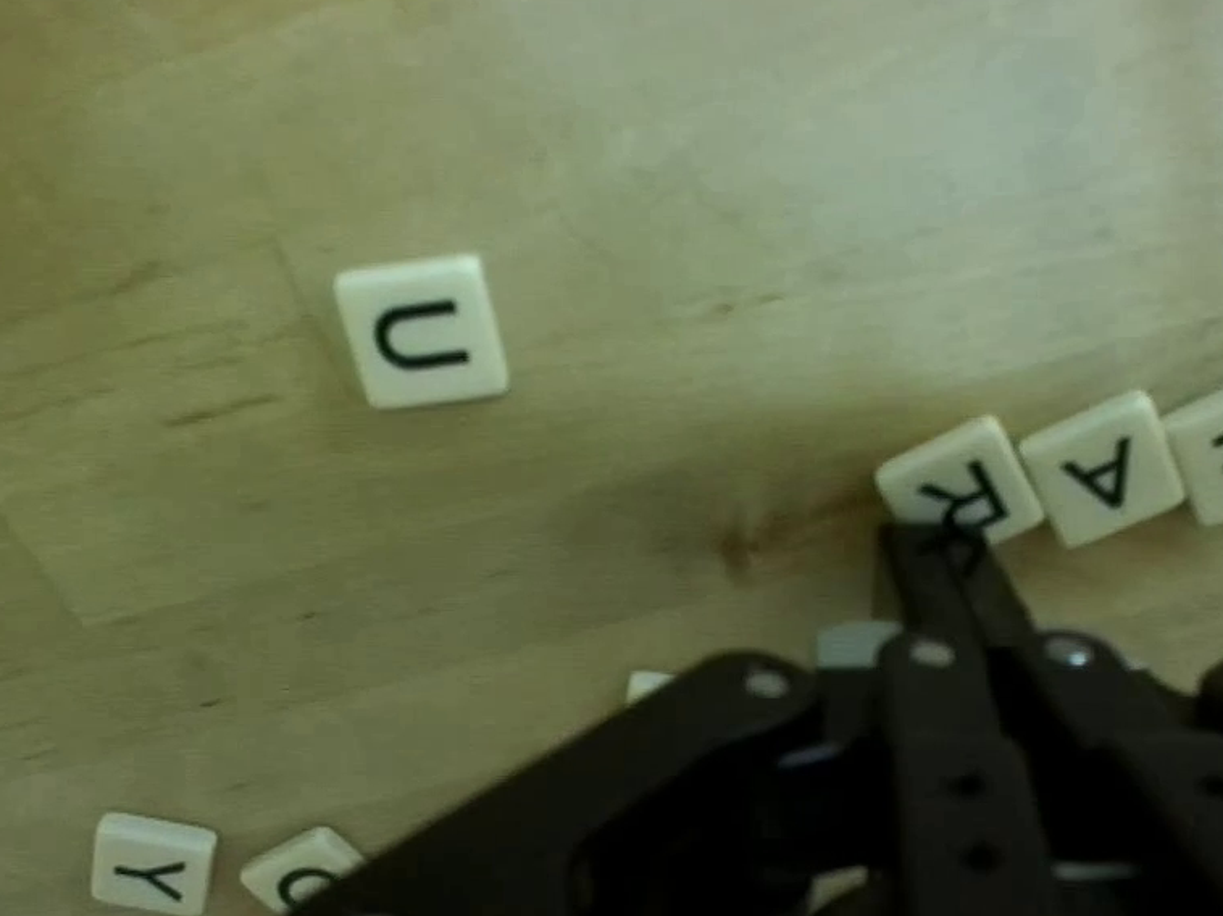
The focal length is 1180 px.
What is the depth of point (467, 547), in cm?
17.3
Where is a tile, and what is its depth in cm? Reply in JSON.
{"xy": [1107, 481], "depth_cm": 16.6}
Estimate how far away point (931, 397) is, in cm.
16.3
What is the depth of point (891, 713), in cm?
11.3
